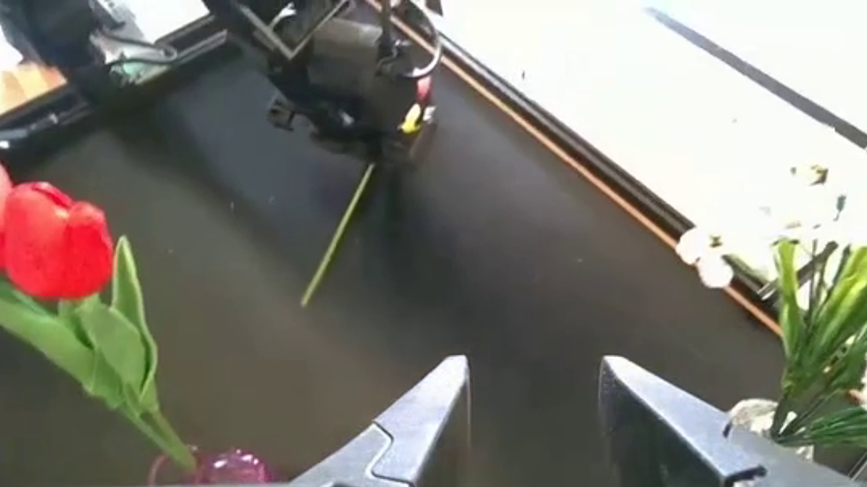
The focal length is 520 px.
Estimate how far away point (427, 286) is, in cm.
53.1
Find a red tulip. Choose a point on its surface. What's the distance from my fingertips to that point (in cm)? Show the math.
Where the fingertips would meet: at (547, 377), depth ≈ 10.9 cm
Red tulip: at (60, 256), depth ≈ 19.0 cm
Forward = object depth − fingertip depth = 19.0 − 10.9 = 8.1 cm
Right of the fingertips ≈ -17.1 cm
Down from the fingertips ≈ -3.0 cm
Distance = √(forward² + right² + down²) = √(8.1² + (-17.1)² + (-3.0)²) = 19.2 cm
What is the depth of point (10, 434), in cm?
47.4
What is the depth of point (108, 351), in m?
0.24
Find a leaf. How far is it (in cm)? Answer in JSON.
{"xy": [127, 296], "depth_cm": 24.8}
